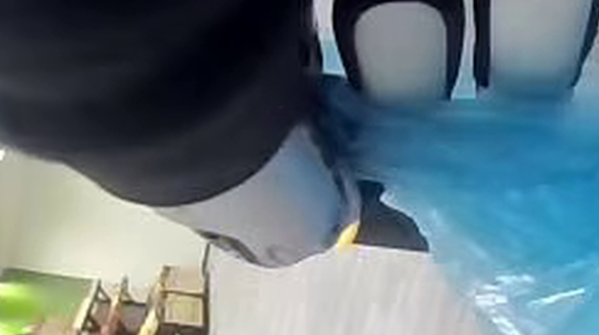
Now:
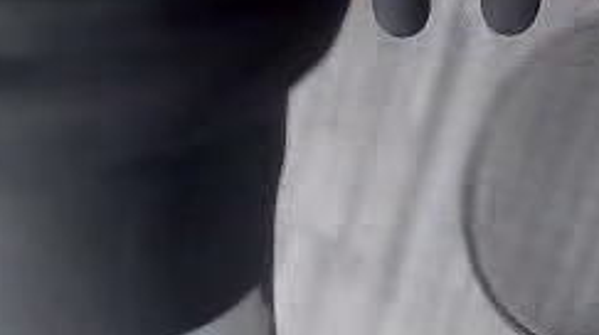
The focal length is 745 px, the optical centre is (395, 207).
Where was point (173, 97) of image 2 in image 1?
on the gripper
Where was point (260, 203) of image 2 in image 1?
on the gripper
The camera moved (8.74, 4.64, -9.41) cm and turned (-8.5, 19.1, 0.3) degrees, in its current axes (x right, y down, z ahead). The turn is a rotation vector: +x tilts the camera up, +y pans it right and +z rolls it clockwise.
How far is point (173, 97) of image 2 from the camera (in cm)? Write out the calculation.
Match in image 1: it moves with the camera, so can't triangulate
Depth by eye ≈ 5.2 cm
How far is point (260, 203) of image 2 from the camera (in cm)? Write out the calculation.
Match in image 1: it moves with the camera, so can't triangulate
Depth by eye ≈ 6.6 cm
